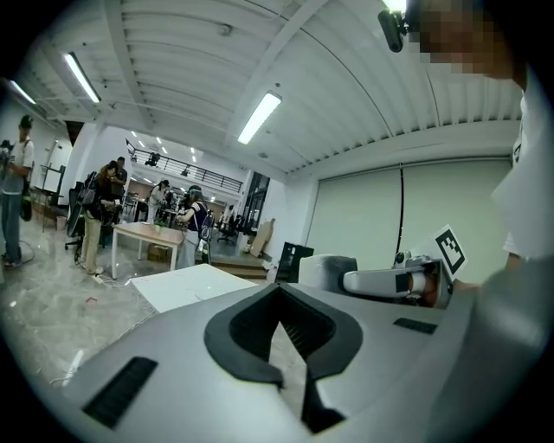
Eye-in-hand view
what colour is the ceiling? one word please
white
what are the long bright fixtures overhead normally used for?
lighting up the room
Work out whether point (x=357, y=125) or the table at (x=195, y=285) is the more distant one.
point (x=357, y=125)
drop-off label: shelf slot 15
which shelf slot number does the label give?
slot 15
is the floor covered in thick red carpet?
no, it's a shiny grey floor
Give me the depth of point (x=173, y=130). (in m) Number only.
2.20
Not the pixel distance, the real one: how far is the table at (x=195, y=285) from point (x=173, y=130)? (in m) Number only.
3.52
